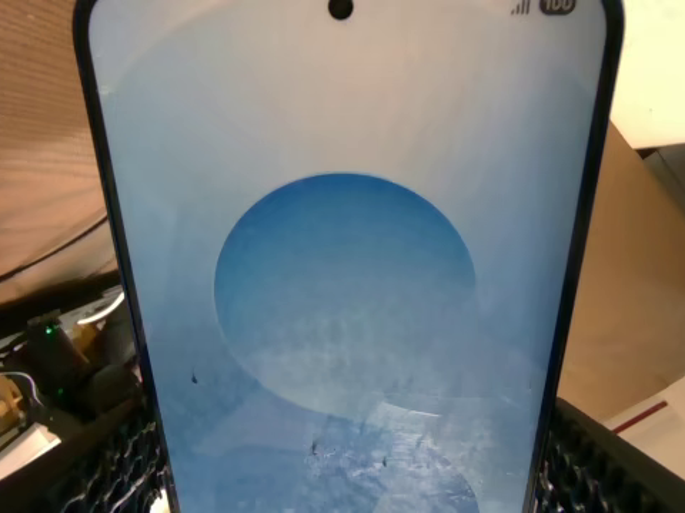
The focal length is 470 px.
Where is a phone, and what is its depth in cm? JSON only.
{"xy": [348, 143], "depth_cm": 6.7}
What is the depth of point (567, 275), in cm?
7.3
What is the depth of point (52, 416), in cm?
44.9
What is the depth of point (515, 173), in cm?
6.8
